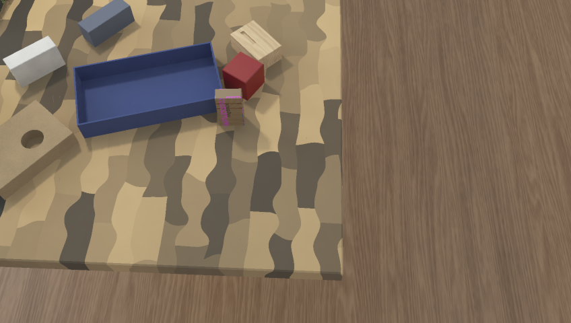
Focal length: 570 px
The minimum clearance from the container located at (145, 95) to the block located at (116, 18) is 6.5 centimetres.
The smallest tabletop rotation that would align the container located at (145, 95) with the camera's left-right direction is 14°.
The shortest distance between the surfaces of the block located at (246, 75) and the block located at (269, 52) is 1.0 centimetres.
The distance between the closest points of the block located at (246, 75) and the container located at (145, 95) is 0.6 centimetres.
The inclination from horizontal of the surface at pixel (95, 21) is 0°.
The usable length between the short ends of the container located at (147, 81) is 20.8 centimetres.
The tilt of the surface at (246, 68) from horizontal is 0°.
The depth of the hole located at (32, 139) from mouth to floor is 1.8 centimetres.
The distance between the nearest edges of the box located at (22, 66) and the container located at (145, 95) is 4.5 centimetres.
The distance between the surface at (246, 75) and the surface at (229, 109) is 6.4 centimetres.
